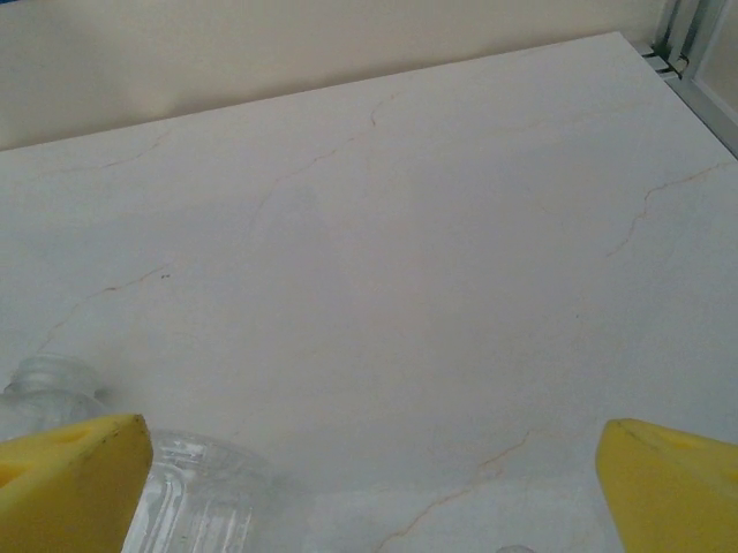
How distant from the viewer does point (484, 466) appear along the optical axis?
21.3 cm

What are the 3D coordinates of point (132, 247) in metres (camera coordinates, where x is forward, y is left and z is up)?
(0.356, 0.186, 0.023)

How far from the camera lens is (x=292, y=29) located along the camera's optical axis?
41.9 centimetres

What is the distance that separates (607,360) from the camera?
235 mm

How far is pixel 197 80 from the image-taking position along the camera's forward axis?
0.452 m

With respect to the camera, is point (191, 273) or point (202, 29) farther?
point (202, 29)

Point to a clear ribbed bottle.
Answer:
(196, 494)

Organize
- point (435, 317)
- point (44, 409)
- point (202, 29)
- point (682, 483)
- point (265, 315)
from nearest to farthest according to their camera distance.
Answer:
point (682, 483)
point (44, 409)
point (435, 317)
point (265, 315)
point (202, 29)

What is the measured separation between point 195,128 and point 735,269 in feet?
1.483

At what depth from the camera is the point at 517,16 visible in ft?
1.382

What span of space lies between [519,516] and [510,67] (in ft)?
1.253

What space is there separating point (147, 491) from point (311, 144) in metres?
0.303

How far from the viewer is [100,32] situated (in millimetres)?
413

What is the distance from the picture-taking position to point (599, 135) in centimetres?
34.3

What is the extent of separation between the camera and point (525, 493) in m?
0.203

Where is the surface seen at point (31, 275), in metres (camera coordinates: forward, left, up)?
(0.355, 0.266, 0.001)

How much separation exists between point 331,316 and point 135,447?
195mm

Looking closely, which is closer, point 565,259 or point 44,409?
point 44,409
